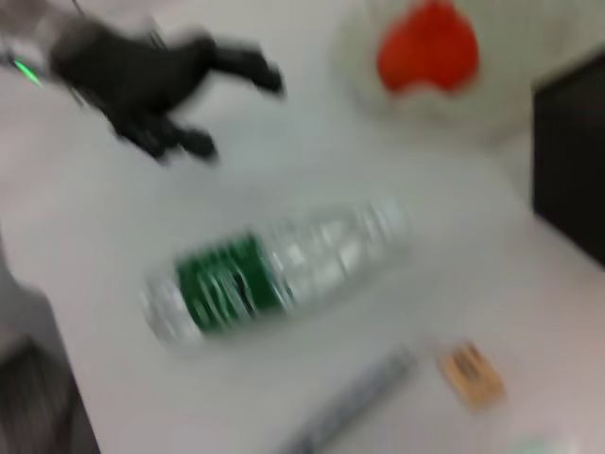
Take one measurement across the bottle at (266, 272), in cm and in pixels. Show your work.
Actual size ~ 18.9 cm
Edges: (143, 311), (406, 230)
Apparent size = sqrt((406 - 143)**2 + (311 - 230)**2) = 275 px
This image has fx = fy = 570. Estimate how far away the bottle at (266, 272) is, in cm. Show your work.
Depth = focal length * actual size / apparent size = 570 * 18.9 / 275 = 39.2 cm
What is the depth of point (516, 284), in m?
0.36
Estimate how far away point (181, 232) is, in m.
0.48
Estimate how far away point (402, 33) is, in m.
0.47
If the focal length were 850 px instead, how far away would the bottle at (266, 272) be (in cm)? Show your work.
Depth = focal length * actual size / apparent size = 850 * 18.9 / 275 = 58.4 cm
